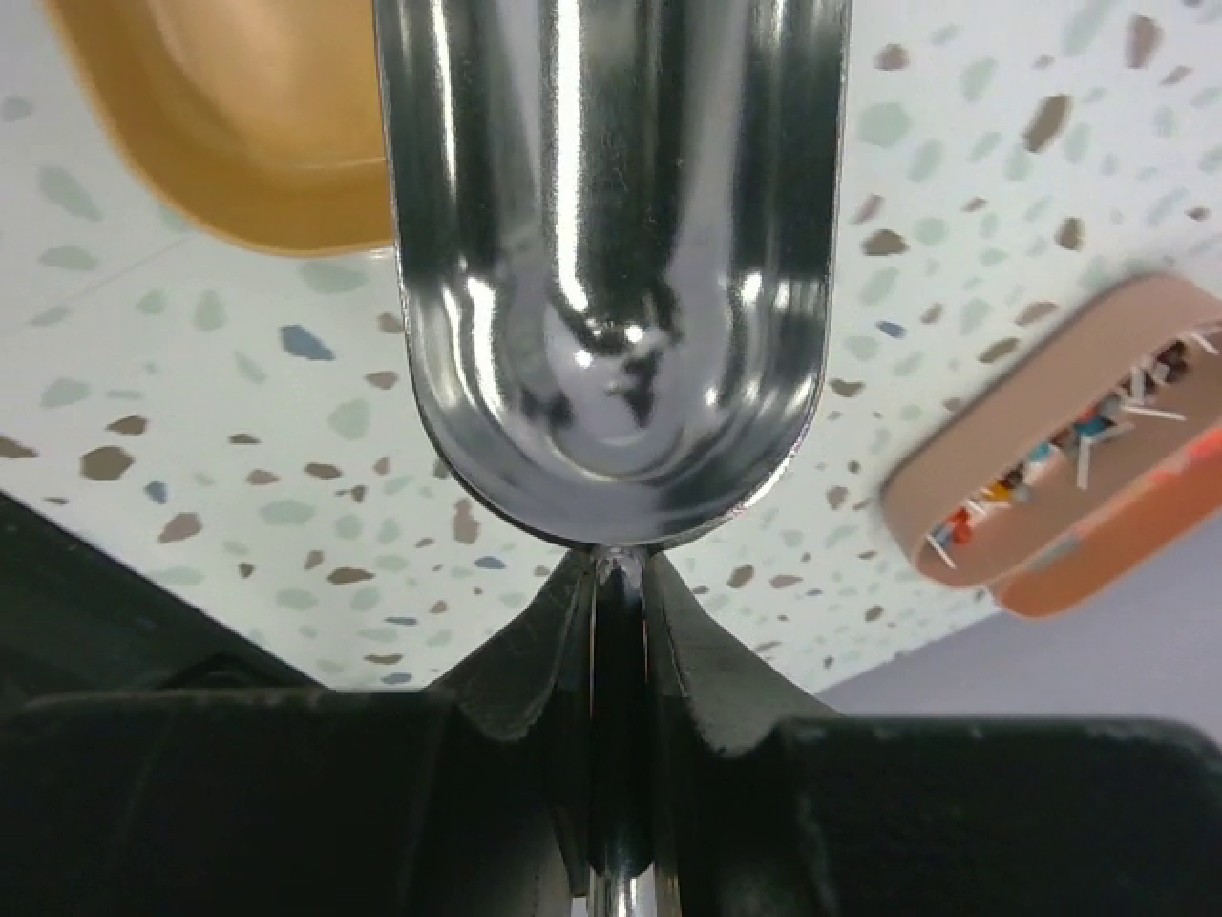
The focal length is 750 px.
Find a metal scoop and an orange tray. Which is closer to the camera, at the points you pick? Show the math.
Metal scoop: pixel (611, 287), depth ≈ 11.7 cm
Orange tray: pixel (1127, 554), depth ≈ 48.3 cm
Comparison: 11.7 < 48.3
Closer: metal scoop
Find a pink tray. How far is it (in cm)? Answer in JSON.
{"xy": [1012, 430], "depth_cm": 36.0}
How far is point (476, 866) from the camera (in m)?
0.041
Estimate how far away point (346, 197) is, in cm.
20.9
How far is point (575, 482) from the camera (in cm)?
12.2
